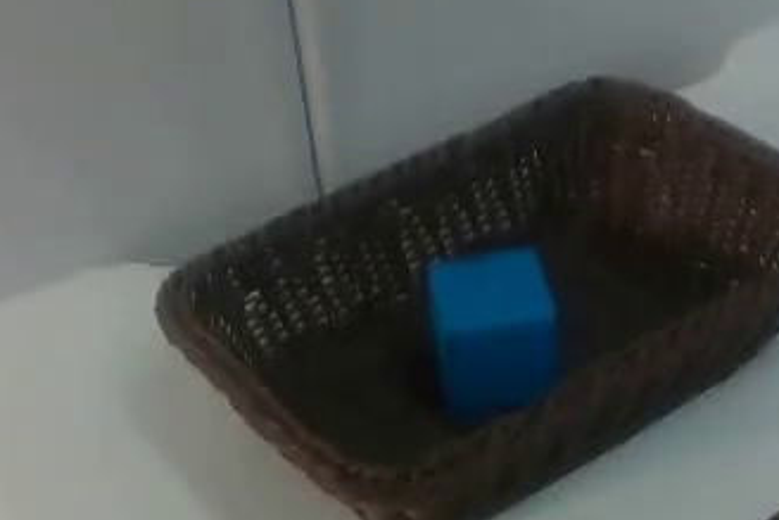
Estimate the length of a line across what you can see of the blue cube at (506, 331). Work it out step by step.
Real size ~ 5.3 cm
Endpoints: (436, 341), (556, 324)
Size in pixels = sqrt((556 - 436)**2 + (341 - 324)**2) = 121 px
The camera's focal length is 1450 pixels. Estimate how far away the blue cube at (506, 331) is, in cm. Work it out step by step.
Depth = focal length * real size / size in pixels = 1450 * 5.3 / 121 = 63.5 cm
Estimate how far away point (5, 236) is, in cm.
76.4
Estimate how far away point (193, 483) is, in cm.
67.2
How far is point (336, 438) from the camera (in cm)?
66.1
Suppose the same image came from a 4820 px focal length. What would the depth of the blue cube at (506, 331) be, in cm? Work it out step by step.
Depth = focal length * real size / size in pixels = 4820 * 5.3 / 121 = 211.1 cm
